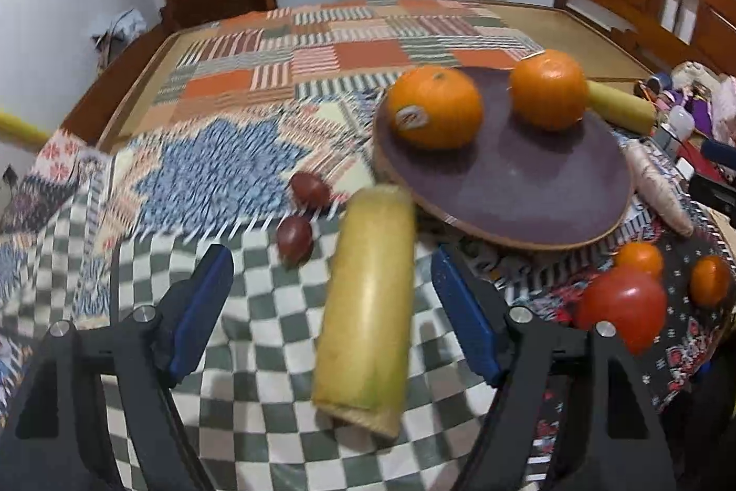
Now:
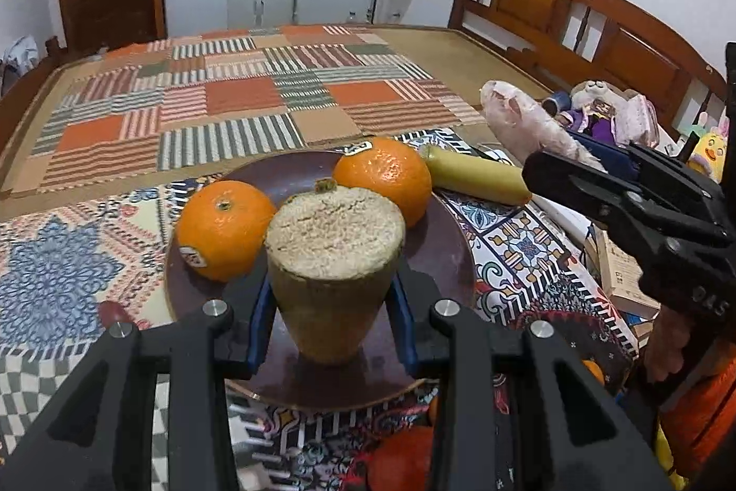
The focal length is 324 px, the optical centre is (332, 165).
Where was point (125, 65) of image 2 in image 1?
[246, 29]
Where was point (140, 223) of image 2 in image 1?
[325, 118]
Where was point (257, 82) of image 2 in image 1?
[384, 44]
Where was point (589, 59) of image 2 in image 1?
[686, 40]
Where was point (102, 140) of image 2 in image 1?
[232, 90]
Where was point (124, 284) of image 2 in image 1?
[315, 163]
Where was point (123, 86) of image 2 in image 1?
[247, 47]
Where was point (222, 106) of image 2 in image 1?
[353, 63]
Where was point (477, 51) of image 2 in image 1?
[583, 30]
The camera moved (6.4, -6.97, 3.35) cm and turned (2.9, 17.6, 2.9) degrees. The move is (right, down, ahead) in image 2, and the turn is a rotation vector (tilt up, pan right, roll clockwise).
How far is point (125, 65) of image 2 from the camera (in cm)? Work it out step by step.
Same point in image 1: (246, 29)
Lens distortion: too large to triangulate
Depth ≈ 87.1 cm
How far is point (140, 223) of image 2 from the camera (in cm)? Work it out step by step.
Same point in image 1: (325, 118)
Lens distortion: too large to triangulate
Depth ≈ 22.1 cm
